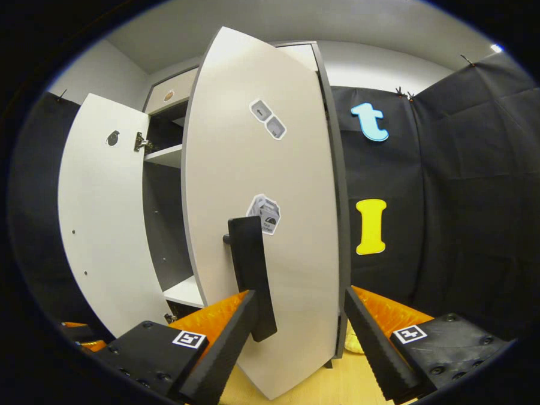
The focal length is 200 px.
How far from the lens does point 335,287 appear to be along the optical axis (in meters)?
0.313

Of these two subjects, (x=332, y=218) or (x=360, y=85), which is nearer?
(x=332, y=218)

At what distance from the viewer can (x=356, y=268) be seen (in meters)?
0.879

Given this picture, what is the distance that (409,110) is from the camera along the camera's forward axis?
34.17 inches

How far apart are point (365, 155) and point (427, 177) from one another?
408mm

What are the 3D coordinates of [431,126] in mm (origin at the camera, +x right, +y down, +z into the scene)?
(898, -512, 728)

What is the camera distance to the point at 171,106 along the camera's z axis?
0.429 metres

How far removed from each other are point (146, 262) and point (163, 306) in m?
0.160

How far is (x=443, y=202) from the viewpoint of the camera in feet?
2.280

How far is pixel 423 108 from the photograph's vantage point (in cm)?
76.0

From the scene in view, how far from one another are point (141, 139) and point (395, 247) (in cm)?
122.8

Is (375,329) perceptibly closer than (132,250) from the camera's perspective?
Yes

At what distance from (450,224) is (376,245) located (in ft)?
1.429

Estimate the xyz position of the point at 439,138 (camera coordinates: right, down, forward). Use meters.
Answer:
(0.890, -0.405, 0.682)

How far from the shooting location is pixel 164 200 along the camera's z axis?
0.546m

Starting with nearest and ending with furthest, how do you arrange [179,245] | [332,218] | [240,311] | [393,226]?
1. [240,311]
2. [332,218]
3. [179,245]
4. [393,226]

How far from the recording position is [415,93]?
893 millimetres

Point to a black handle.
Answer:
[252,278]
